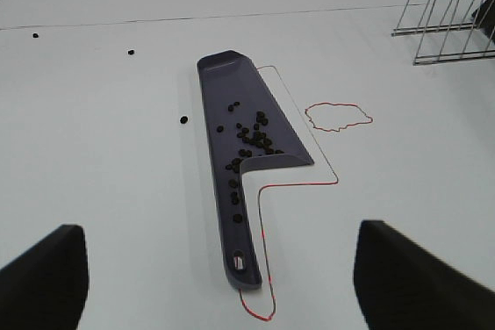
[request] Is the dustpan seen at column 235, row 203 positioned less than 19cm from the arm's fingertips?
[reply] nope
